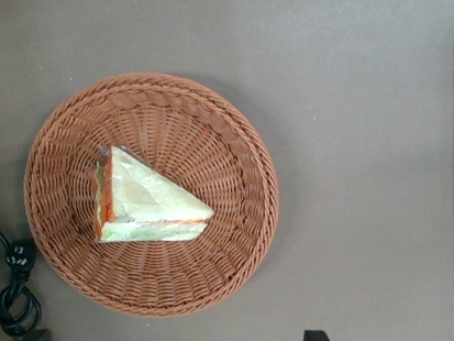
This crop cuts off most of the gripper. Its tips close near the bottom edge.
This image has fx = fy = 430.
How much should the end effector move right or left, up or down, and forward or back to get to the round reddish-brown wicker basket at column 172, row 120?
Left by 34 mm, up by 88 mm, forward by 357 mm
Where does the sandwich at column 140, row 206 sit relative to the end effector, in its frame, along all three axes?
Left by 61 mm, up by 0 mm, forward by 279 mm
